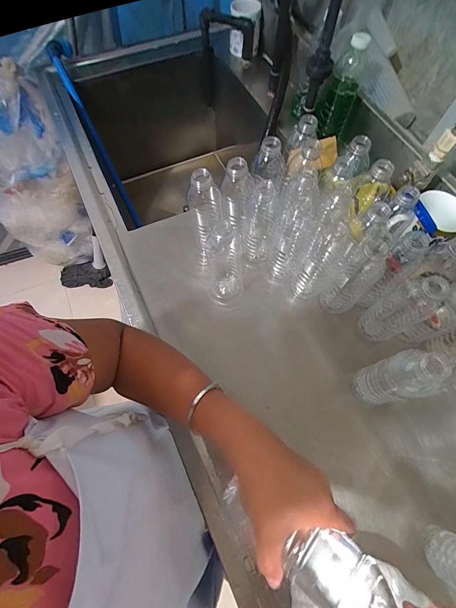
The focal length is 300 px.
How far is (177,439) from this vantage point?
0.428 metres

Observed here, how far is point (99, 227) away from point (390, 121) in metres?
0.630

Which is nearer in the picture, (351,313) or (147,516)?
(147,516)

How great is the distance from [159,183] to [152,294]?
2.580 ft

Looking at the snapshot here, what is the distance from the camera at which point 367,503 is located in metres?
0.423

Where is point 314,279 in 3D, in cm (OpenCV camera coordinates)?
(16.1, -4.7, 55.6)

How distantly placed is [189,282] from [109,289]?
114.7cm

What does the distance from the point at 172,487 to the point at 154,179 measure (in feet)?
3.598

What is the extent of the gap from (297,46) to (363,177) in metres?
0.442

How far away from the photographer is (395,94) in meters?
0.623

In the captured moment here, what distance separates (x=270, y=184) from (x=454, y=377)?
1.428 feet

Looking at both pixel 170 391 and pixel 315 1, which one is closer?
pixel 170 391

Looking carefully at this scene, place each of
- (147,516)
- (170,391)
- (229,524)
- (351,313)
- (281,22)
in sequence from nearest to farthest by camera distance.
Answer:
(147,516), (170,391), (229,524), (351,313), (281,22)

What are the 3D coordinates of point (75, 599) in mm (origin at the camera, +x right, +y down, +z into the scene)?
(-83, 160, 161)

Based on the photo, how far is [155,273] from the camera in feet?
1.848

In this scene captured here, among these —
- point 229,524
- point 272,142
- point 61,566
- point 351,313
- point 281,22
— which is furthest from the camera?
point 281,22

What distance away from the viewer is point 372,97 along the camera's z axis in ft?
2.044

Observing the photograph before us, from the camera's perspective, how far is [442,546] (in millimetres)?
380

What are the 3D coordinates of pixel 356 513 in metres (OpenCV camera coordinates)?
(0.179, 0.294, 0.417)

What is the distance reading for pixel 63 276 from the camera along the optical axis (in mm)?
1505

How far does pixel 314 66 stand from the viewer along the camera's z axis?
601 millimetres

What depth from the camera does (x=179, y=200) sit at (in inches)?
48.19
